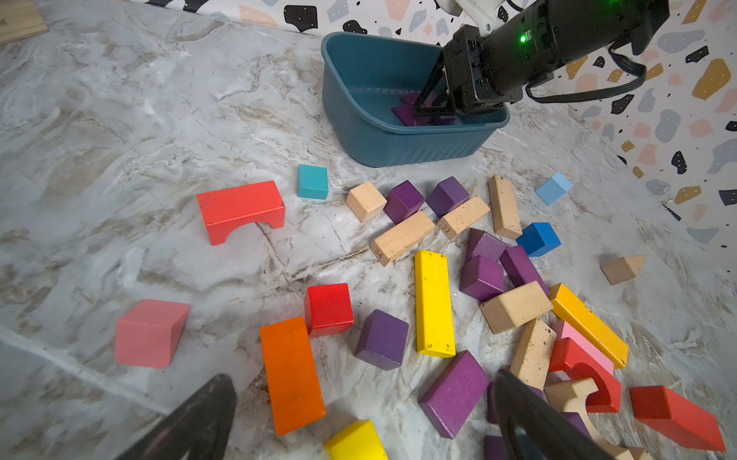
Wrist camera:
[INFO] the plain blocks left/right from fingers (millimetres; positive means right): +35
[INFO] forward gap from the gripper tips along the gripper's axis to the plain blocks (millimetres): 159
